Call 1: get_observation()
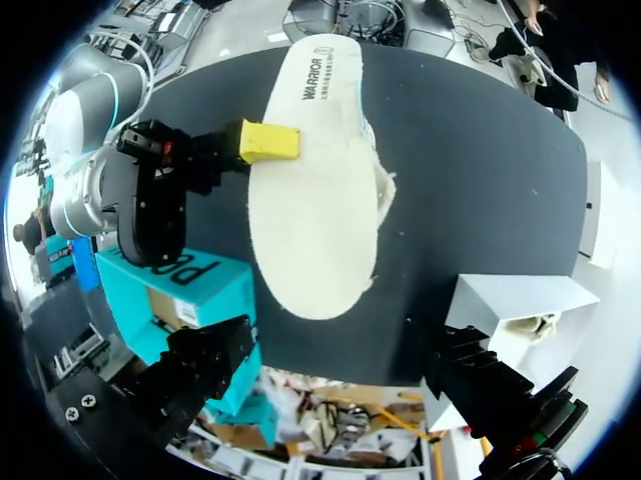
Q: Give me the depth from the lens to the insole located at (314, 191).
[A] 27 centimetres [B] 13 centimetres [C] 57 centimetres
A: [B] 13 centimetres
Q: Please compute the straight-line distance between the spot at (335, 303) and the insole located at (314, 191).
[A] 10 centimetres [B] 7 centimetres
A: [B] 7 centimetres
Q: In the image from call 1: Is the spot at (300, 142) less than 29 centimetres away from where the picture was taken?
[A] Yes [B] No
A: [A] Yes
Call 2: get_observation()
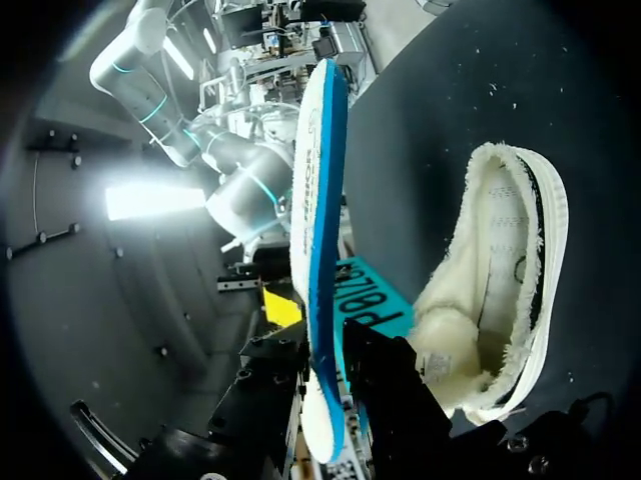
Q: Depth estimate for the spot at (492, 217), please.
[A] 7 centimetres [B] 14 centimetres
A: [B] 14 centimetres
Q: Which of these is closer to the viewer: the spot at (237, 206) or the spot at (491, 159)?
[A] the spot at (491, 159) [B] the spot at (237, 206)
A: [A] the spot at (491, 159)
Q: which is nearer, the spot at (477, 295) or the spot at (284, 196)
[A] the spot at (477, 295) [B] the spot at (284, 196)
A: [A] the spot at (477, 295)
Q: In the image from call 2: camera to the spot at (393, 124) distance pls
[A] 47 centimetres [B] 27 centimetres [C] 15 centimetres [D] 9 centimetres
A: [B] 27 centimetres
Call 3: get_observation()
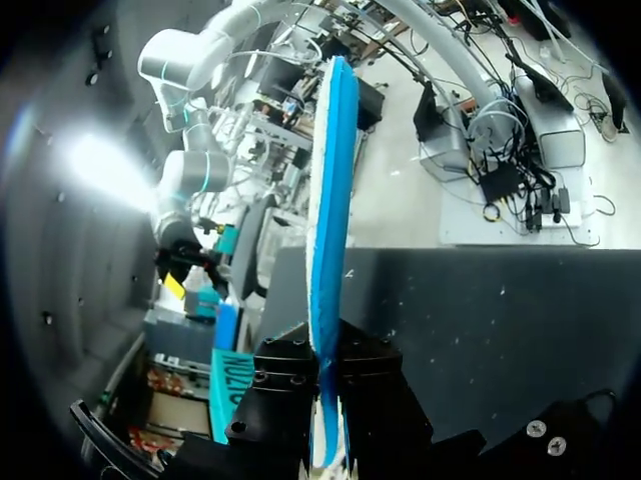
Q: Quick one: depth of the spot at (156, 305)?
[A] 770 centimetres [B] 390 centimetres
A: [B] 390 centimetres
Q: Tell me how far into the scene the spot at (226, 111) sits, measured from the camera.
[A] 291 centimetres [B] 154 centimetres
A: [B] 154 centimetres
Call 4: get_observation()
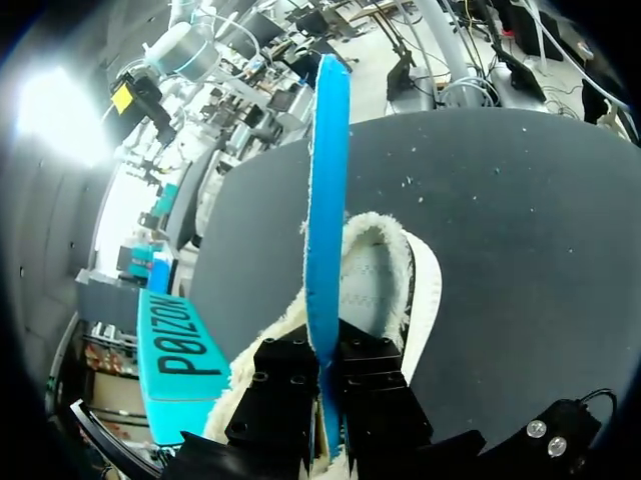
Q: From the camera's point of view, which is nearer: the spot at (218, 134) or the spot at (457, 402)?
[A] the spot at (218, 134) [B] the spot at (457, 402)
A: [B] the spot at (457, 402)
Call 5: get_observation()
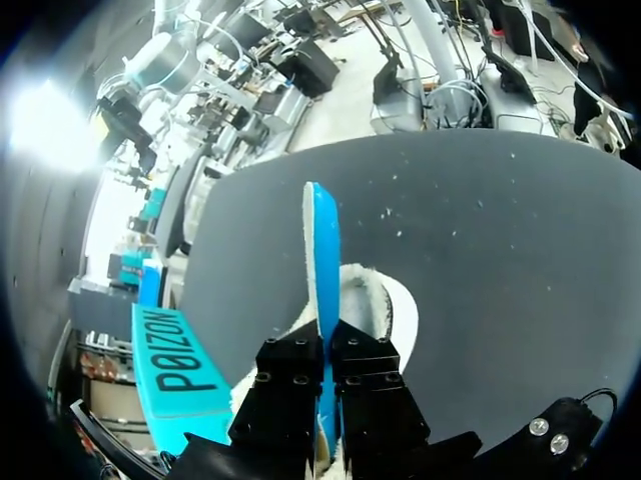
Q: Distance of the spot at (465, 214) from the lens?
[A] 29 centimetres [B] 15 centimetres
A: [B] 15 centimetres
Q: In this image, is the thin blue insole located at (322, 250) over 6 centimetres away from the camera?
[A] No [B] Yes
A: [B] Yes
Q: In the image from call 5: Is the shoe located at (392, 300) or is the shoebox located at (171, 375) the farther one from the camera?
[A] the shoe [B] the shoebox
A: [B] the shoebox
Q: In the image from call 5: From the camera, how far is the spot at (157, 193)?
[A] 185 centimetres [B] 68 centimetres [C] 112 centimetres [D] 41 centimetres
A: [A] 185 centimetres
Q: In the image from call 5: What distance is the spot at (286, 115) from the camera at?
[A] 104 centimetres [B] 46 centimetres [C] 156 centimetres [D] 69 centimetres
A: [C] 156 centimetres
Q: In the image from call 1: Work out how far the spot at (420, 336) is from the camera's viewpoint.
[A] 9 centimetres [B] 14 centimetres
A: [A] 9 centimetres
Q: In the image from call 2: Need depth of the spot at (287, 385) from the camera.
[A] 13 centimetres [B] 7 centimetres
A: [B] 7 centimetres
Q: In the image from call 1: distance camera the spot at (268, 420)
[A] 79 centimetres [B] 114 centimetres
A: [B] 114 centimetres
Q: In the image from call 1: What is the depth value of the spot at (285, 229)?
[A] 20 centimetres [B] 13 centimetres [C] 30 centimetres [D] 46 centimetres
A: [B] 13 centimetres
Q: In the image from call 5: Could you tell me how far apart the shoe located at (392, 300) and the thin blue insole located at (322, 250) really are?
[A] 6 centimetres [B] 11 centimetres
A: [A] 6 centimetres
